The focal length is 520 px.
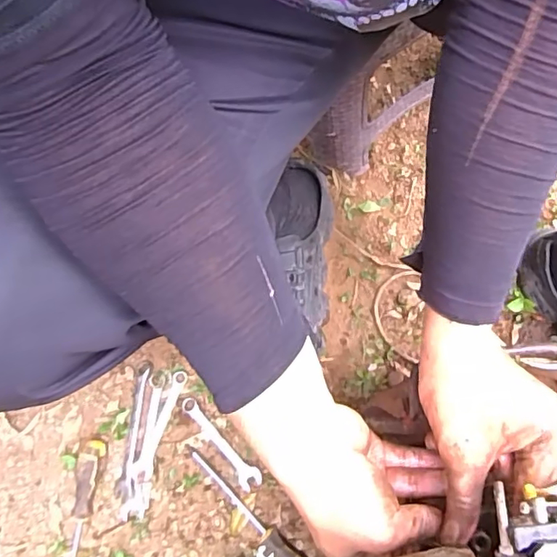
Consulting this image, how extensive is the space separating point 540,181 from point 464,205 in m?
0.046

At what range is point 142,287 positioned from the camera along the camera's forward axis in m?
0.294

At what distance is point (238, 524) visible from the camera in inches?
27.43

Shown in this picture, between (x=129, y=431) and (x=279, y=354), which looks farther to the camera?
(x=129, y=431)

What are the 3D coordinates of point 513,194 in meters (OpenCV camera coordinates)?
(0.139, -0.049, 0.286)

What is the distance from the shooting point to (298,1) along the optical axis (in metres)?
0.267

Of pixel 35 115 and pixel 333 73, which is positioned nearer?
pixel 35 115

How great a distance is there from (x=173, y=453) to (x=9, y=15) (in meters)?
0.610

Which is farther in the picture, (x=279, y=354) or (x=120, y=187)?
(x=279, y=354)

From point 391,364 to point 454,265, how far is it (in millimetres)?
413

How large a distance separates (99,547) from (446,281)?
616mm

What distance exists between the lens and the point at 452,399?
32.2 centimetres

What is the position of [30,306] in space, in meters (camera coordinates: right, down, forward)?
(-0.131, 0.014, 0.311)

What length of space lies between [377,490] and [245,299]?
0.472 feet

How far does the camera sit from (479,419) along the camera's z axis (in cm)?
31.3

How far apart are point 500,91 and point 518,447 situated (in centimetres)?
21.2

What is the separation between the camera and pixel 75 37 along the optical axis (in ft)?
0.794

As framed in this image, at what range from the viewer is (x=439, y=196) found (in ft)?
1.024

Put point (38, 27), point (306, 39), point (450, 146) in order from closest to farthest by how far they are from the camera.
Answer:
point (38, 27) < point (450, 146) < point (306, 39)

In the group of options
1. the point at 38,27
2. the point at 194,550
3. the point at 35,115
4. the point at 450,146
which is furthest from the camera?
the point at 194,550

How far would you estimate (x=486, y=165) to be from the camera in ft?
0.919

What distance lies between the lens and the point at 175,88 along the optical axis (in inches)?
11.18

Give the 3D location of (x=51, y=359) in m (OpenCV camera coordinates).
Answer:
(-0.124, 0.044, 0.323)
